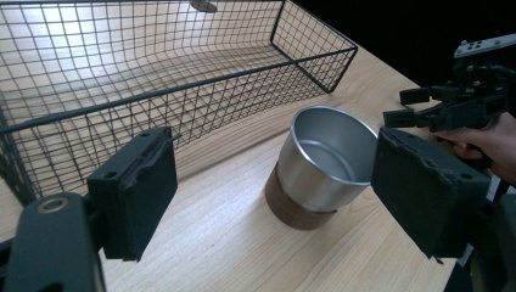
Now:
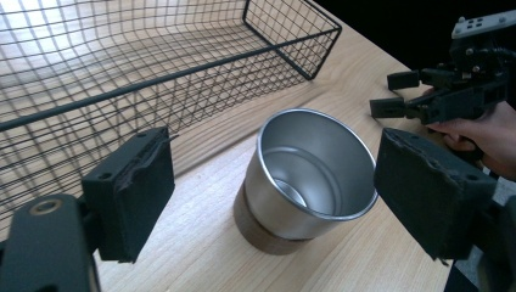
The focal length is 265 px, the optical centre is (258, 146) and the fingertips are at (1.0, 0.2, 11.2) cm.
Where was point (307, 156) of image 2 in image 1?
[327, 148]
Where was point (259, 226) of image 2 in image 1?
[289, 200]
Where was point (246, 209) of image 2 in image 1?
[278, 188]
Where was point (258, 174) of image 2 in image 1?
[293, 155]
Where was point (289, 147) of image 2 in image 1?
[312, 140]
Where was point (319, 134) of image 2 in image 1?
[338, 129]
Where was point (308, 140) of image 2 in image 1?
[329, 134]
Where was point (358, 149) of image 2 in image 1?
[371, 141]
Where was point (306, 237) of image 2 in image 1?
[328, 209]
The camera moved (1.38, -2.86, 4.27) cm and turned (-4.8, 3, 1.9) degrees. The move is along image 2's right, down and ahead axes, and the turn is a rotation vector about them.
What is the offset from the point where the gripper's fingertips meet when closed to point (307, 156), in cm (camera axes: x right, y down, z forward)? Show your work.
Match in image 1: (327, 148)
Lens distortion: small
Corrected for the turn = (327, 148) rotated by (4.8, -3, -1.9) degrees = (312, 124)
Shift in y = 124 − 156 = -32 px
Pixels from centre = 124 − 146 = -22 px
Depth = (focal length × move down − pixels from centre × move ahead) / shift = (265 × (-2.86) − (-22) × 4.27) / (-32) = (-757.9 − (-93.94)) / (-32) = -663.96 / (-32) = 20.7 cm
Right of the camera = (x − centre x) × depth / focal length = (307 − 258) × 20.7 / 265 = 3.8 cm
Down from the camera = (y − centre y) × depth / focal length = (156 − 146) × 20.7 / 265 = 0.8 cm
From the fingertips = (right, down, depth) − fingertips = (3.8, 0.8, 20.7) − (1.0, 0.2, 11.2) = (2.8, 0.6, 9.5) cm
Is that point where the fingertips would close? no
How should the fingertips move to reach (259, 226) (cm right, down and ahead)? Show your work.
Match in image 1: (289, 200)
Lens distortion: small
Corrected for the turn = (289, 200) rotated by (4.8, -3, -1.9) degrees = (276, 176)
Shift in y = 176 − 226 = -50 px
Pixels from centre = 176 − 146 = 30 px
Depth = (focal length × move down − pixels from centre × move ahead) / shift = (265 × (-2.86) − 30 × 4.27) / (-50) = (-757.9 − 128.1) / (-50) = -886 / (-50) = 17.7 cm
Right of the camera = (x − centre x) × depth / focal length = (259 − 258) × 17.7 / 265 = 0.1 cm
Down from the camera = (y − centre y) × depth / focal length = (226 − 146) × 17.7 / 265 = 5.3 cm
From the fingertips = (right, down, depth) − fingertips = (0.1, 5.3, 17.7) − (1.0, 0.2, 11.2) = (-0.9, 5.1, 6.5) cm
Is that point where the fingertips would close? no
